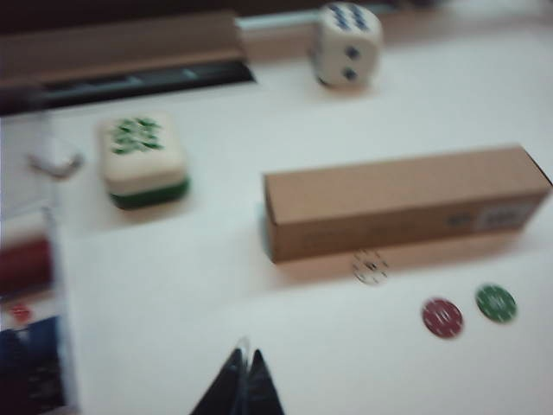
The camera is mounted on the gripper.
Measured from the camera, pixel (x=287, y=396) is 33.5 centimeters away.
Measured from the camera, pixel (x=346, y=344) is 36.3 centimeters away.
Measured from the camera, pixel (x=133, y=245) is 41.4 centimeters away.
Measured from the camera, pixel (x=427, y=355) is 36.0 centimeters away.
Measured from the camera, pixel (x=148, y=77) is 57.7 centimeters away.
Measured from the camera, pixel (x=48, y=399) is 29.8 centimeters away.
